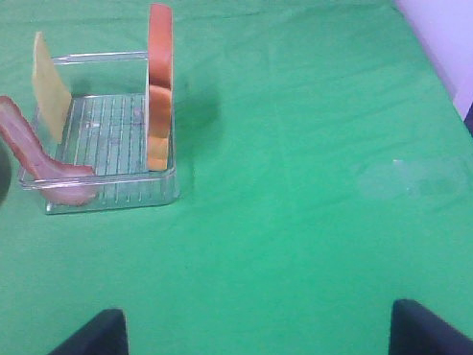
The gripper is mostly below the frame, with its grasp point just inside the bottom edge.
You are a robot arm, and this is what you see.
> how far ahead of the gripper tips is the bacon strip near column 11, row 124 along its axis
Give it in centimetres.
30.6 centimetres in the pointing direction.
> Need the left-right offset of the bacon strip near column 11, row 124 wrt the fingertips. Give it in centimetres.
Best guess: 19.5 centimetres to the left.
